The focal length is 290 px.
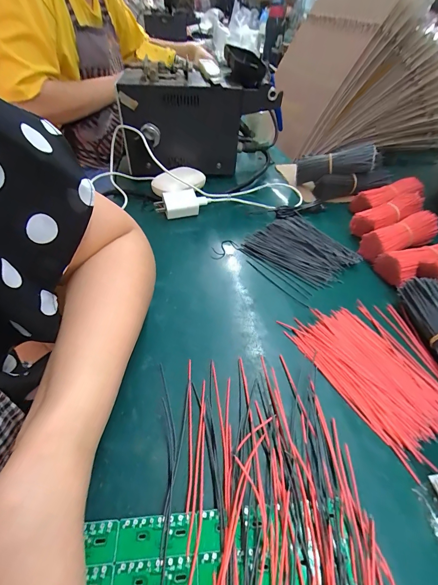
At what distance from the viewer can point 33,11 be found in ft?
1.775

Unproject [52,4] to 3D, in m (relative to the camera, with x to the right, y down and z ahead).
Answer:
(-0.319, -0.551, 0.558)

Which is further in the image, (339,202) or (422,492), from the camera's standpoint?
(339,202)

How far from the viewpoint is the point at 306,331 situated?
11.58 inches

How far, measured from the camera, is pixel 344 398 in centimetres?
25.1

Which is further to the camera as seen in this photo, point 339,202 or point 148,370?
point 339,202

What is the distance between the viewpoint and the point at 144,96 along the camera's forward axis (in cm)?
41.0

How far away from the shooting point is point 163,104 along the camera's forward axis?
423mm

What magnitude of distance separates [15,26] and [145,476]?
78.4cm

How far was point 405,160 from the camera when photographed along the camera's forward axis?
62.1 cm

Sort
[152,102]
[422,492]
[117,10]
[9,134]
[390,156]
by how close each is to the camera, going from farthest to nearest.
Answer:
1. [117,10]
2. [390,156]
3. [152,102]
4. [422,492]
5. [9,134]

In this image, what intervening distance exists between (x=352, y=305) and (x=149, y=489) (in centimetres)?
25.8

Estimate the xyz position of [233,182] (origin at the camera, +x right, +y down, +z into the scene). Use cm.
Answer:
(2.6, -19.7, 52.2)

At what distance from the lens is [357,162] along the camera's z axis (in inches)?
18.63

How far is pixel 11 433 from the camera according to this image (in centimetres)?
19.0

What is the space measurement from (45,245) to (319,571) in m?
0.270

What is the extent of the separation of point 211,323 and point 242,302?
0.046 meters

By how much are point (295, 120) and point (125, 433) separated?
99.4 centimetres

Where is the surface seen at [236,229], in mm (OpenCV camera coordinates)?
(25, -92, 424)

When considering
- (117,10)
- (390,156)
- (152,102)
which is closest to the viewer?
(152,102)

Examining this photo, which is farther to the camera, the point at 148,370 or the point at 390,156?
the point at 390,156

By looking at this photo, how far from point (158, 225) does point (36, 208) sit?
24.0 cm

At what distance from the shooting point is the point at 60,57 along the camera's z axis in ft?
2.006
